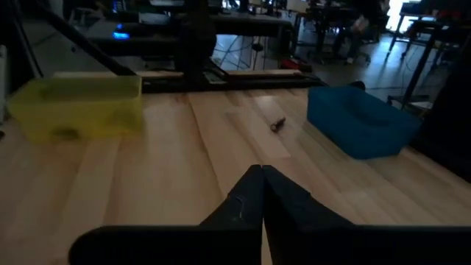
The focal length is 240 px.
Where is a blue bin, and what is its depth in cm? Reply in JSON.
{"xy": [370, 129], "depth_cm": 36.8}
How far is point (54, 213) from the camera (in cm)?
26.5
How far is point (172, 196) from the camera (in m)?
0.302
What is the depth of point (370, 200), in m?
0.321
